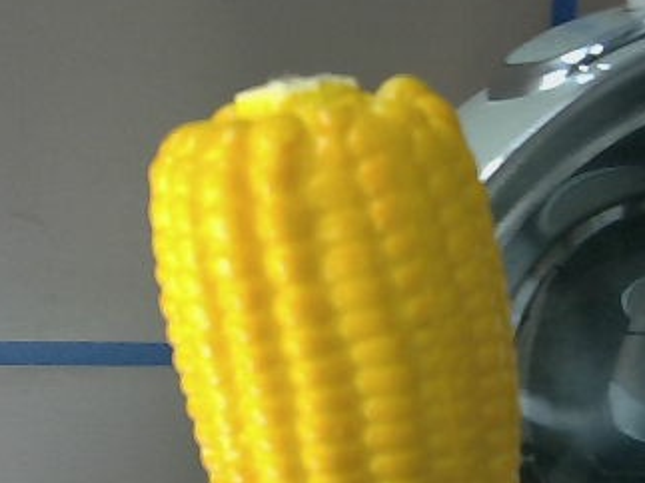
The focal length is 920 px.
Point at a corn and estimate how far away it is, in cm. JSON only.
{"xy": [328, 252], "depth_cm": 12.1}
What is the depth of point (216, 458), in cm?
13.6
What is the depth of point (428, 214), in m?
0.12
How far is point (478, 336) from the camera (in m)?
0.13
